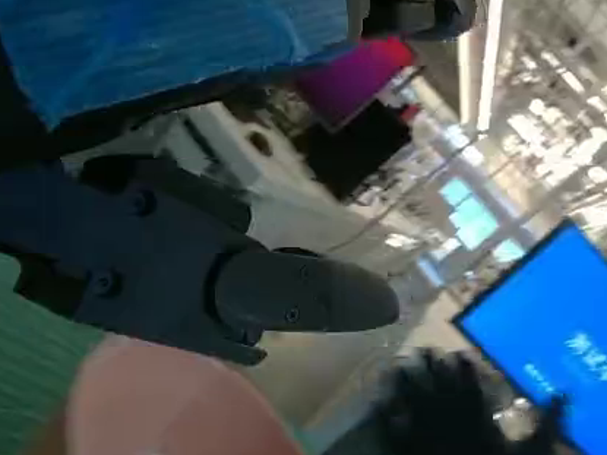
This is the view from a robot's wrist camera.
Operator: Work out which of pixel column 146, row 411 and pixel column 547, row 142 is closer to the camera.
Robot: I'd say pixel column 146, row 411.
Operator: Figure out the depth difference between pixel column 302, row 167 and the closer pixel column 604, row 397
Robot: Approximately 0.66 m.
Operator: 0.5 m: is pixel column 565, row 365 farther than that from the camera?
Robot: yes
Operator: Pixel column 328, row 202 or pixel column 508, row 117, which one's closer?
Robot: Closer: pixel column 328, row 202
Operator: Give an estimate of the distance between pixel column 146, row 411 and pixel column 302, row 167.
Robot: Looks like 1.41 m.
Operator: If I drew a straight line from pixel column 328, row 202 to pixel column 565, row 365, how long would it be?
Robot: The distance is about 0.79 m.
